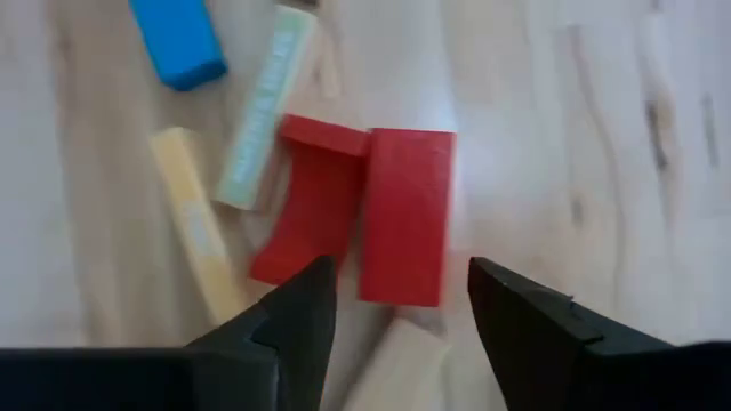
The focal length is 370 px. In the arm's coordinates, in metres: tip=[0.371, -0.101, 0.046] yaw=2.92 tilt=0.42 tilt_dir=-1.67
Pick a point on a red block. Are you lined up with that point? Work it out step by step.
Red block: at (409, 166)
Spot straight below the gripper: (404, 263)
Offset right in the picture ≈ 0.001 m
Offset up in the picture ≈ 0.035 m
Picture right, in the arm's axes = (cos(yaw), sin(yaw)) = (cos(2.92), sin(2.92)) = (-0.976, 0.220)
Picture up, in the arm's axes = (-sin(yaw), cos(yaw)) = (-0.220, -0.976)
Move = offset right · picture right + offset up · picture up = 0.001 · (-0.976, 0.220) + 0.035 · (-0.220, -0.976) = (-0.009, -0.034) m
Target = tip + move = (0.371, -0.101) + (-0.009, -0.034) = (0.362, -0.135) m
Distance to move = √((-0.009)² + (-0.034)²) = 0.035 m
Lined up (within 0.02 m)? 0.035 ≥ 0.02, so no
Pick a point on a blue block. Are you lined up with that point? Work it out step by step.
Blue block: at (174, 21)
Spot straight below the gripper: (404, 263)
Offset right in the picture ≈ -0.094 m
Offset up in the picture ≈ 0.098 m
Picture right, in the arm's axes = (cos(yaw), sin(yaw)) = (cos(2.92), sin(2.92)) = (-0.976, 0.220)
Picture up, in the arm's axes = (-sin(yaw), cos(yaw)) = (-0.220, -0.976)
Move = offset right · picture right + offset up · picture up = -0.094 · (-0.976, 0.220) + 0.098 · (-0.220, -0.976) = (0.070, -0.116) m
Target = tip + move = (0.371, -0.101) + (0.070, -0.116) = (0.441, -0.217) m
Distance to move = √(0.070² + (-0.116)²) = 0.135 m
Lined up (within 0.02 m)? 0.135 ≥ 0.02, so no
